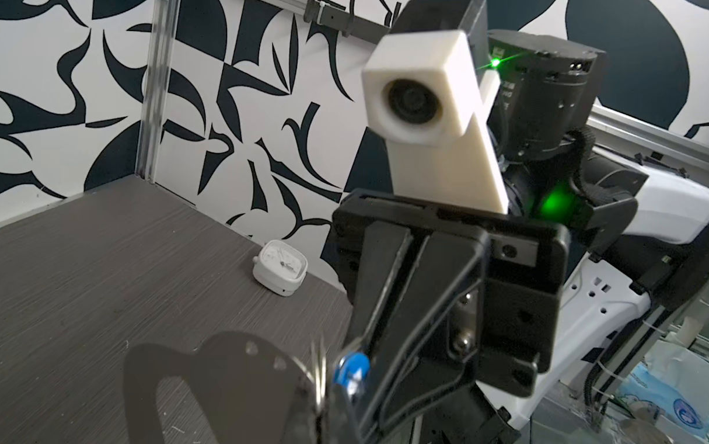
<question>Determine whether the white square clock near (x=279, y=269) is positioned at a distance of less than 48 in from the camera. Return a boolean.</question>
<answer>True</answer>
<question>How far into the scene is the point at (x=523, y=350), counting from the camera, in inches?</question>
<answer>About 6.9 in.</answer>
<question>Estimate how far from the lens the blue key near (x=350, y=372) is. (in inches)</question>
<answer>Roughly 5.1 in from the viewpoint.</answer>
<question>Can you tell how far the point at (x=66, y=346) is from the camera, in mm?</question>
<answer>That's 485 mm.</answer>
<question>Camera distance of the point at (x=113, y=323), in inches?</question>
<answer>It's 21.1 in away.</answer>
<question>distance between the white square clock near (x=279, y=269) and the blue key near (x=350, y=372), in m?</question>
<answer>That's roughly 0.601 m.</answer>
